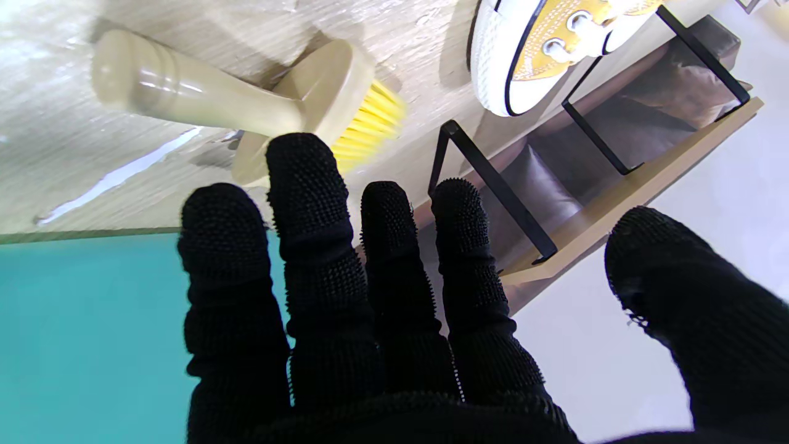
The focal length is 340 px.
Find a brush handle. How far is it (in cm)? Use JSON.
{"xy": [185, 95], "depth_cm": 9.8}
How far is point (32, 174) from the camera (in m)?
0.115
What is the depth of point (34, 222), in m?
0.132
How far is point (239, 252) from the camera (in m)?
0.070
